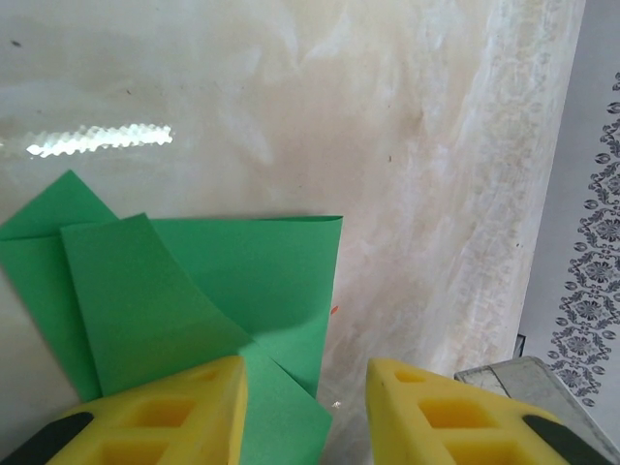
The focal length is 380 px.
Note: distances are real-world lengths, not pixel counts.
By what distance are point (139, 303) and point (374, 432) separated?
2.28 inches

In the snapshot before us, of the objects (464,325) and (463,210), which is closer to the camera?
(463,210)

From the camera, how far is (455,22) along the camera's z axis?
0.511 feet

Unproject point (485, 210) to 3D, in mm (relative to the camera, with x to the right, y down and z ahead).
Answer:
(122, -17, 255)

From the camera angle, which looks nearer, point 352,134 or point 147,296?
point 147,296

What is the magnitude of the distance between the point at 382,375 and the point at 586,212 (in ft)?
1.78

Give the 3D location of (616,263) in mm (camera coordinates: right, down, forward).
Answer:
(404, 36, 487)

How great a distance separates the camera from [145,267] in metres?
0.07

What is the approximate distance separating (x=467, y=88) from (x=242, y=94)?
0.14 metres

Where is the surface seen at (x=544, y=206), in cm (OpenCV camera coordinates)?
(31.9, -3.8, 49.9)

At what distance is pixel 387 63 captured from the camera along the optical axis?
0.402 ft

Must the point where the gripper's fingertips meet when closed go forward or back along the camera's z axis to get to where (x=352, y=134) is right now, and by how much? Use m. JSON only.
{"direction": "forward", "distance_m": 0.022}

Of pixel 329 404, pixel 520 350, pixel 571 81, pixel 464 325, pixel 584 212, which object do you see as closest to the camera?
pixel 329 404

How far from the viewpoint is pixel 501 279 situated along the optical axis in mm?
351

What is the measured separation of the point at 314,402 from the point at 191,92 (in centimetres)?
9.7

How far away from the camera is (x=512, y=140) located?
0.27m

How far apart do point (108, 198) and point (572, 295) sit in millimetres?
626

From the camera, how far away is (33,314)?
2.34 inches

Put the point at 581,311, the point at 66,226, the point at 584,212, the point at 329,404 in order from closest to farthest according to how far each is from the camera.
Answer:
the point at 66,226
the point at 329,404
the point at 584,212
the point at 581,311

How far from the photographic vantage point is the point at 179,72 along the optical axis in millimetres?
69

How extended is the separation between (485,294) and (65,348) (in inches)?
12.35

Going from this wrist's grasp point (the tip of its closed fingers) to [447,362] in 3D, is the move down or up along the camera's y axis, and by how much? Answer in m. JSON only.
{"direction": "down", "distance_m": 0.054}

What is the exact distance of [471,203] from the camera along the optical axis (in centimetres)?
22.6

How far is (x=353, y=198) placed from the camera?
0.12 m

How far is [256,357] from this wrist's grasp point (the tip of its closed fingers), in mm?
13

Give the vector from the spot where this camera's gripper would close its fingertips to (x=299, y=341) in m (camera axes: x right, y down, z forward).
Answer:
(-0.002, -0.004, 0.016)

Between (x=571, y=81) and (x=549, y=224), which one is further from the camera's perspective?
(x=549, y=224)
